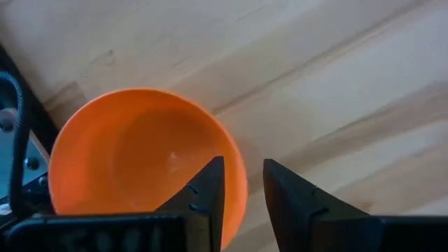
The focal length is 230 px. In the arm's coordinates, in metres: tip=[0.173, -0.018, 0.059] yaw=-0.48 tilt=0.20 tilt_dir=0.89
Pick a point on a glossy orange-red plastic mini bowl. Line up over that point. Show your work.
Glossy orange-red plastic mini bowl: at (137, 158)
Spot straight below the gripper: (235, 138)
Offset right in the picture ~ -0.075 m
Offset up in the picture ~ -0.012 m
Picture right, in the arm's axes = (cos(yaw), sin(yaw)) = (cos(-0.48), sin(-0.48)) = (0.887, -0.462)
Picture up, in the arm's axes = (-sin(yaw), cos(yaw)) = (0.462, 0.887)
Move = offset right * picture right + offset up * picture up = -0.075 * (0.887, -0.462) + (-0.012) * (0.462, 0.887) = (-0.072, 0.024) m
Goal = tip + move = (0.173, -0.018) + (-0.072, 0.024) = (0.101, 0.006) m
Distance to move = sqrt((-0.072)**2 + 0.024**2) = 0.076 m
Already lined up (within 0.02 m)? 0.076 >= 0.02, so no
